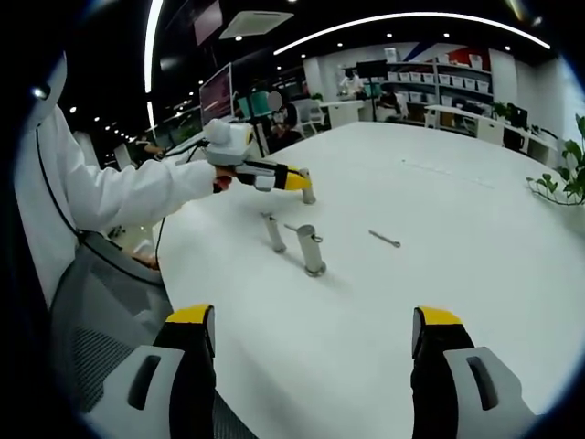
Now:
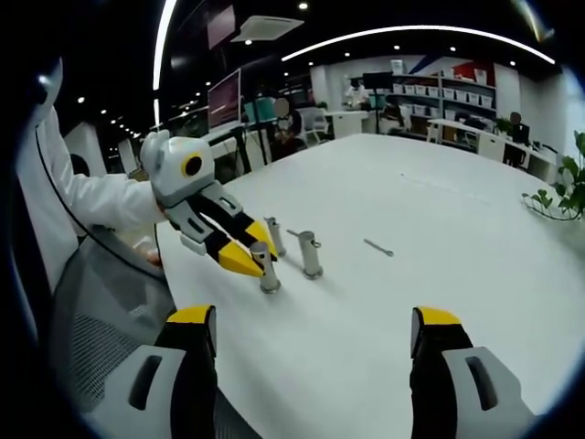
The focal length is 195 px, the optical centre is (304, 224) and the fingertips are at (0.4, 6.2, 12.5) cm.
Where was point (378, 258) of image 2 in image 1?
[384, 250]
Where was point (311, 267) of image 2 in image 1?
[312, 264]
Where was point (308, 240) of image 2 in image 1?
[308, 234]
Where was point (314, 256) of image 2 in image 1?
[316, 252]
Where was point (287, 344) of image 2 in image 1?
[288, 342]
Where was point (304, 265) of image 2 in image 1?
[305, 262]
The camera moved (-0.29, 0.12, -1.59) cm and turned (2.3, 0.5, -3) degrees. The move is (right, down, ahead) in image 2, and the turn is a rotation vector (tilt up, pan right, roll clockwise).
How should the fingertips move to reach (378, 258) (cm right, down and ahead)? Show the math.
In image 1: (384, 250)
Lens distortion: small
Corrected for the turn = (384, 250) rotated by (-2.3, -0.5, 3) degrees = (381, 262)
Disparity in y = 262 - 258 = 4 px, too small to triangulate
Estimated depth: about 25.7 cm
Right of the camera: about 10.4 cm
Down from the camera: about 4.8 cm
From the fingertips = (right, down, depth) - fingertips = (10.4, 4.8, 25.7) - (0.4, 6.2, 12.5) = (10.0, -1.4, 13.2) cm
Is that point where the fingertips would close? no
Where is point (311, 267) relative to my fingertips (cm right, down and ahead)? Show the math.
In image 1: (312, 264)
Lens distortion: small
Corrected for the turn = (312, 264) rotated by (-2.3, -0.5, 3) degrees = (308, 273)
Disparity in y = 273 - 267 = 6 px, too small to triangulate
Estimated depth: about 24.0 cm
Right of the camera = (x - centre x) * depth / focal length = (311 - 304) * 24.0 / 195 = 0.9 cm
Down from the camera = (y - centre y) * depth / focal length = (267 - 224) * 24.0 / 195 = 5.3 cm
From the fingertips = (right, down, depth) - fingertips = (0.9, 5.3, 24.0) - (0.4, 6.2, 12.5) = (0.5, -0.9, 11.5) cm
Is that point where the fingertips would close? no
